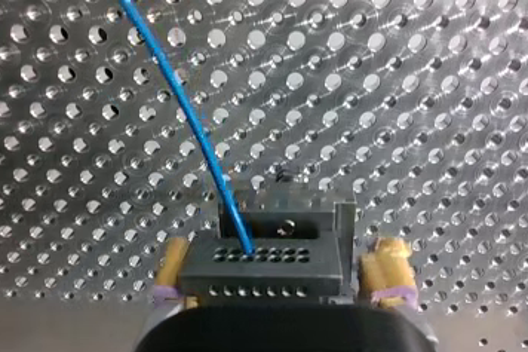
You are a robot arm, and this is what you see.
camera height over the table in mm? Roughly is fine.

234 millimetres

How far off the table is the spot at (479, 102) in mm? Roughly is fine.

0 millimetres

